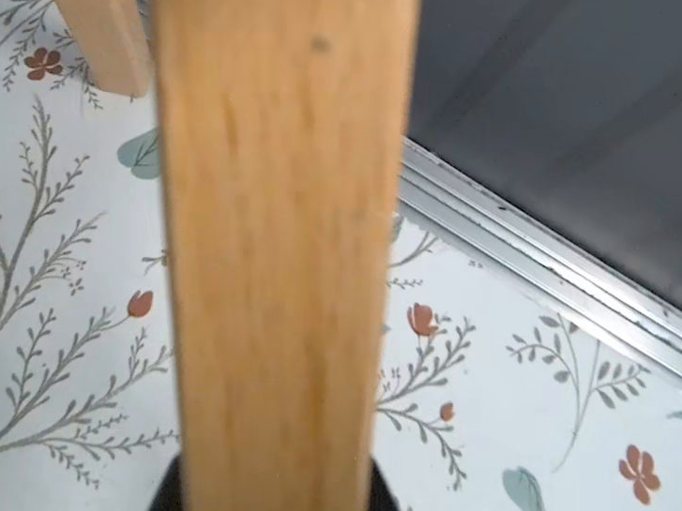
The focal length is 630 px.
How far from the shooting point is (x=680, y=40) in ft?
0.739

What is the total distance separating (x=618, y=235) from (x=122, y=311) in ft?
0.746

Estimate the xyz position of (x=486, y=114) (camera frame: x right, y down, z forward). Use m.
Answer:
(0.064, -0.060, 0.285)

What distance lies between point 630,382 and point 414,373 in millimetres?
95

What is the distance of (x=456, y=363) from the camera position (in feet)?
0.834

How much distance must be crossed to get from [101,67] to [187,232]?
0.190m

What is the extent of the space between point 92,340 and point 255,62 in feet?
0.600

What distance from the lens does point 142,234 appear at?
22.5cm

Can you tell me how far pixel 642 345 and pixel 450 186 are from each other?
99mm

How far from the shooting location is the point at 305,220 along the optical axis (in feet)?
0.178

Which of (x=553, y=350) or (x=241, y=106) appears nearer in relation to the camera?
(x=241, y=106)

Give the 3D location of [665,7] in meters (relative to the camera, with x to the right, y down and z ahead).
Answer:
(0.110, -0.080, 0.217)

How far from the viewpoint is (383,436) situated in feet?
0.768

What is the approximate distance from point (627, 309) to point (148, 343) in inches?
8.23

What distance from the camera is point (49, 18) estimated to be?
239 millimetres

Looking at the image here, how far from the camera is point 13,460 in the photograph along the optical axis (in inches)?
7.51

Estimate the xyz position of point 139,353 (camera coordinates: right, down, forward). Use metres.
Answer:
(-0.068, 0.029, 0.212)

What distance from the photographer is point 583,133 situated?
0.274 metres

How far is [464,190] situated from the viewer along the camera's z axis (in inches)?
11.58
